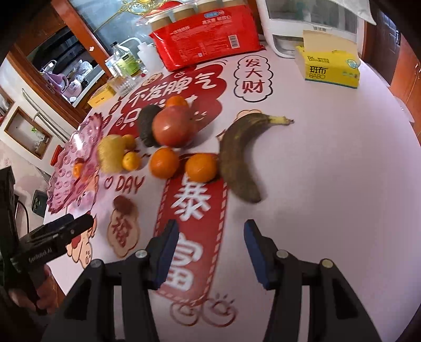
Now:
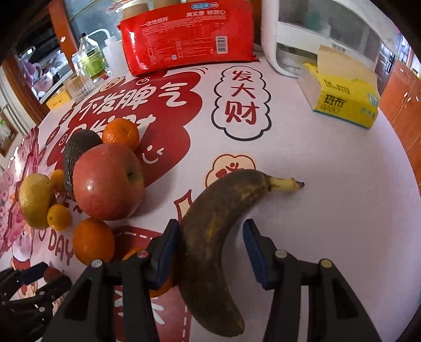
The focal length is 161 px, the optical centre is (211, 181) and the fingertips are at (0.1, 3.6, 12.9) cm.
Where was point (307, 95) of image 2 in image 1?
[300, 69]
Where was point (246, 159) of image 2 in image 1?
[256, 111]
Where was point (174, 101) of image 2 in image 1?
[207, 85]
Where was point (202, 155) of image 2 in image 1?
[230, 112]
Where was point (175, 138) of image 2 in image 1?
[212, 106]
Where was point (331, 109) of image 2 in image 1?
[317, 76]
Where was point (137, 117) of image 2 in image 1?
[183, 97]
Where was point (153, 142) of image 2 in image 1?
[198, 109]
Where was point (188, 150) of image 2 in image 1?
[221, 110]
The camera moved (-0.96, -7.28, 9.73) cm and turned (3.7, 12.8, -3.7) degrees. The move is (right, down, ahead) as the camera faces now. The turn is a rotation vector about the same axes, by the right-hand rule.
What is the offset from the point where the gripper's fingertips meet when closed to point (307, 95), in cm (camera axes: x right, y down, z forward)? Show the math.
Same point in image 1: (300, 69)
Lens distortion: too large to triangulate
Depth ≈ 20.2 cm
Right of the camera ≈ 15.9 cm
Down from the camera ≈ -14.2 cm
From the fingertips = (right, down, depth) - fingertips = (15.9, -14.2, 20.2) - (0.1, 3.6, 12.9) = (15.8, -17.8, 7.3) cm
Between the fingers? no
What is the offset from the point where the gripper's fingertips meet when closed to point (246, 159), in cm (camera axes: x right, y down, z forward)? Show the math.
Same point in image 1: (256, 111)
Lens distortion: too large to triangulate
Depth ≈ 15.9 cm
Right of the camera = (x - centre x) · depth / focal length = (246 - 211) · 15.9 / 161 = 3.5 cm
Down from the camera = (y - centre y) · depth / focal length = (159 - 181) · 15.9 / 161 = -2.2 cm
From the fingertips = (right, down, depth) - fingertips = (3.5, -2.2, 15.9) - (0.1, 3.6, 12.9) = (3.4, -5.8, 3.0) cm
Between the fingers? no
